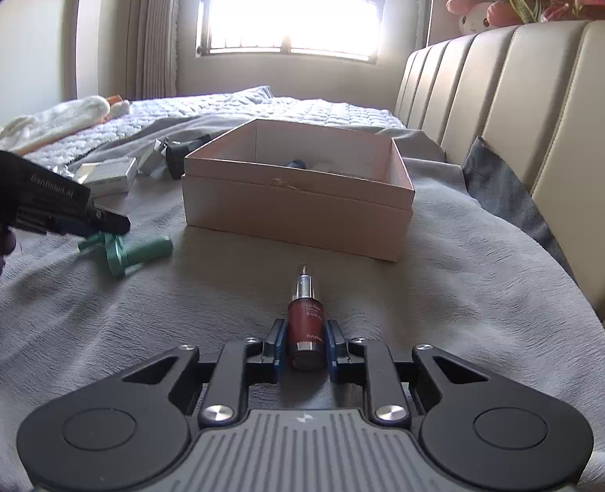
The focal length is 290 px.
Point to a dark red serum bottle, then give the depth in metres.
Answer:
(305, 318), 0.137 metres

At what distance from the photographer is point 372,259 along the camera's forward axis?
0.248m

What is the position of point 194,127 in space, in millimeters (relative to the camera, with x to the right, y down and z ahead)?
(-200, -222, 492)

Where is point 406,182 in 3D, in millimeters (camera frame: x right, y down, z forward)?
(91, -56, 244)

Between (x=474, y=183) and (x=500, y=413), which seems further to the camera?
(x=474, y=183)

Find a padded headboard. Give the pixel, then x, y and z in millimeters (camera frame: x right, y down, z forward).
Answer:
[537, 108], at (294, -178, 250)

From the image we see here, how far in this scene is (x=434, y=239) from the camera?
0.277 m

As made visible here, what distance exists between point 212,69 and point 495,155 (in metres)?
2.241

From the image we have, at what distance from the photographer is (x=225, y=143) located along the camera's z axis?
1.020ft

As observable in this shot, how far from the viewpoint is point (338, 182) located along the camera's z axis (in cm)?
22.2

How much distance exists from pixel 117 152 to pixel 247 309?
1.388ft

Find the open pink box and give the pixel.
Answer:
(296, 203)

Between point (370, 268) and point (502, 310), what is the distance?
119 mm

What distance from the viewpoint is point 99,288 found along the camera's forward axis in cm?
18.3

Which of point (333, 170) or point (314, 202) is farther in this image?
point (333, 170)

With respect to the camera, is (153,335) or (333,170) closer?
(153,335)

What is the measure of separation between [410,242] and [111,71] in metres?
2.537

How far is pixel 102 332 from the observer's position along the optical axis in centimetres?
15.1

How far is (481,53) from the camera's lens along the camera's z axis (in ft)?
1.310

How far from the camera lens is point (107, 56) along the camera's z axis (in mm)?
1536
